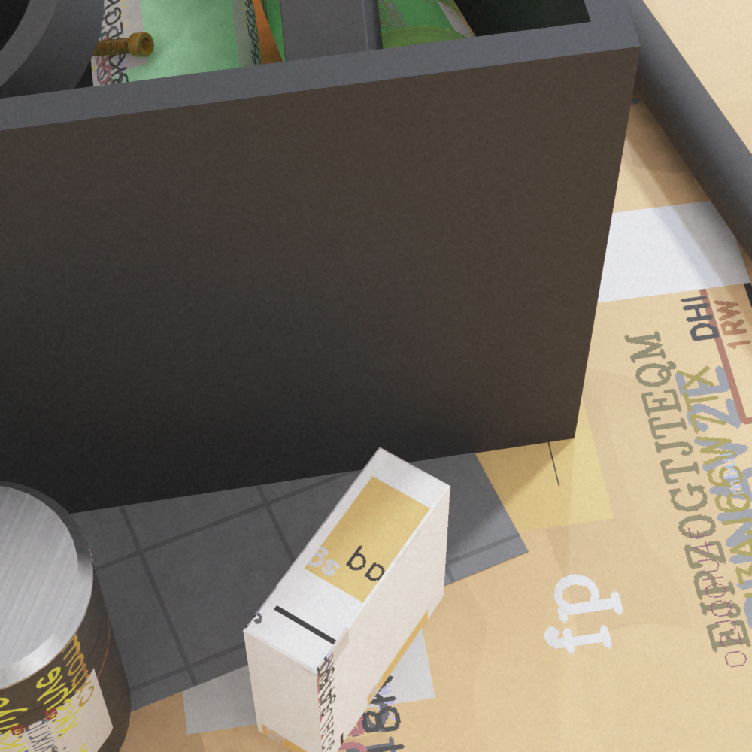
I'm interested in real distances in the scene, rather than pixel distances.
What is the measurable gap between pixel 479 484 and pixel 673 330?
4.29 inches

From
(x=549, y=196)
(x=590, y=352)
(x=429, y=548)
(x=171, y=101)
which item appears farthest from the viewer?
(x=590, y=352)

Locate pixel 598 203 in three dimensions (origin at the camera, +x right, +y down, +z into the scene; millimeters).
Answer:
(72, -56, 591)

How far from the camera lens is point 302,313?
0.613m

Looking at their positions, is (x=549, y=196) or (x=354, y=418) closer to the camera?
(x=549, y=196)

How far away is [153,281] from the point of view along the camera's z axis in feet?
1.918

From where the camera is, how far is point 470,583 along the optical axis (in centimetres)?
68.1

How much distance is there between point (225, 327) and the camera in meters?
0.613

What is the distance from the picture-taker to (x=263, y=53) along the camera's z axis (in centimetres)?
75.7

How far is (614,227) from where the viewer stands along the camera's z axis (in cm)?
77.2

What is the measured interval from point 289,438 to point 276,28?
0.522 ft

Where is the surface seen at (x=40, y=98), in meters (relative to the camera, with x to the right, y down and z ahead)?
(-0.096, -0.079, 0.521)

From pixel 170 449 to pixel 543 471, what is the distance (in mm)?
145

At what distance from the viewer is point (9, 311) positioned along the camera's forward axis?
585 mm

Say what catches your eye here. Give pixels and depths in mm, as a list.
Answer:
- bolt (126, 46): 676 mm

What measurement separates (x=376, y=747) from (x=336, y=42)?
0.810ft

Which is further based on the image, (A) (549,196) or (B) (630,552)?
(B) (630,552)

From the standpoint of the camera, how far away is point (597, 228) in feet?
1.975
